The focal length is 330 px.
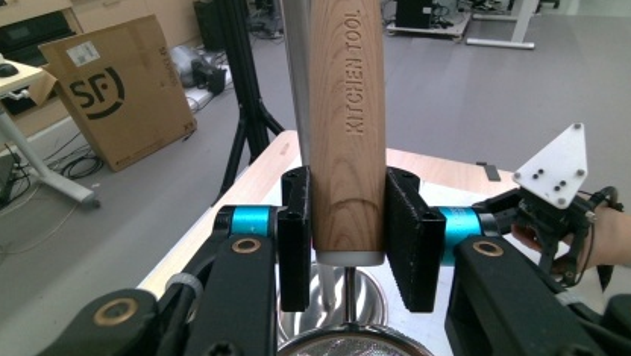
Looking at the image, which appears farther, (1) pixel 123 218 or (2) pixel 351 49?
(1) pixel 123 218

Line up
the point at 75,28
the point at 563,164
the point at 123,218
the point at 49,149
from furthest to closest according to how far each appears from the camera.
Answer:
the point at 75,28, the point at 49,149, the point at 123,218, the point at 563,164

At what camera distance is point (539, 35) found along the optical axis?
9.165ft

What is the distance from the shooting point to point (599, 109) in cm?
184.8

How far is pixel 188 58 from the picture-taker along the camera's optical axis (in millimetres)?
2227

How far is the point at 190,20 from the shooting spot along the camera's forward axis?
2.797 meters

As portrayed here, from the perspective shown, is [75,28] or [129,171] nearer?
[129,171]

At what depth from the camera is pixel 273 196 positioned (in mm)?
592

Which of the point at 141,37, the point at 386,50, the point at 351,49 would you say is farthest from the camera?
the point at 386,50

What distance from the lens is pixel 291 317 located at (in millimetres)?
410

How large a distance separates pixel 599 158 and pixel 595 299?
151.7cm

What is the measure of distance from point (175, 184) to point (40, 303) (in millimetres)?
671

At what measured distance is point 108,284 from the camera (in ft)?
3.864

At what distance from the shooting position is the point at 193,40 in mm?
2873

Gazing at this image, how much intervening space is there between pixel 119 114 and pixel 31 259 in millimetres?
720

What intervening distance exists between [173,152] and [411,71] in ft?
5.625

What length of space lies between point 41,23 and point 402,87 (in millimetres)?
2278

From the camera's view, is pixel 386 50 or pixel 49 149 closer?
pixel 49 149

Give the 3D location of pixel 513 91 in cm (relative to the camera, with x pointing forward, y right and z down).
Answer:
(207.5, 125.6, -54.9)

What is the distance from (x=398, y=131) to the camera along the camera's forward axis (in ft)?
5.969

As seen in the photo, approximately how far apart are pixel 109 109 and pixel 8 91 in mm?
428

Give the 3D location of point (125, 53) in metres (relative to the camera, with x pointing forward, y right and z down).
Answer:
(1.503, -0.874, -0.572)

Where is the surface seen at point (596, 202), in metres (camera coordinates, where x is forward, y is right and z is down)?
(0.309, 0.267, 0.023)
